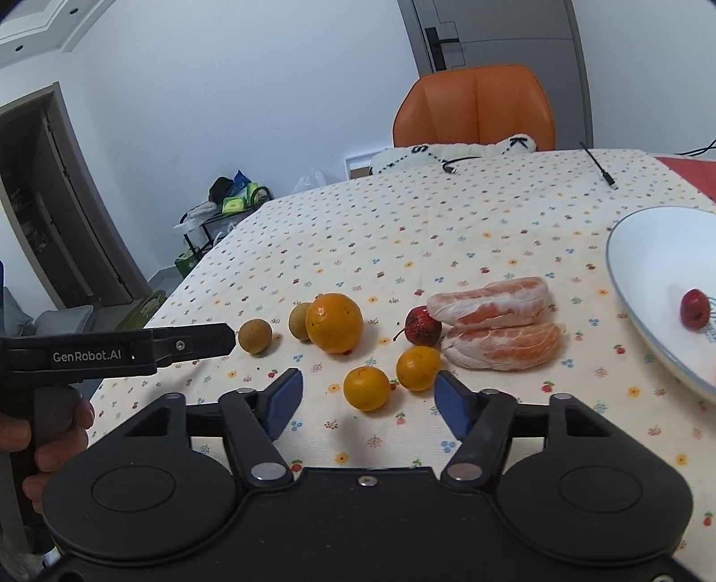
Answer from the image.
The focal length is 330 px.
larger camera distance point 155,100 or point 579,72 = point 155,100
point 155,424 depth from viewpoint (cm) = 7
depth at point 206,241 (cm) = 197
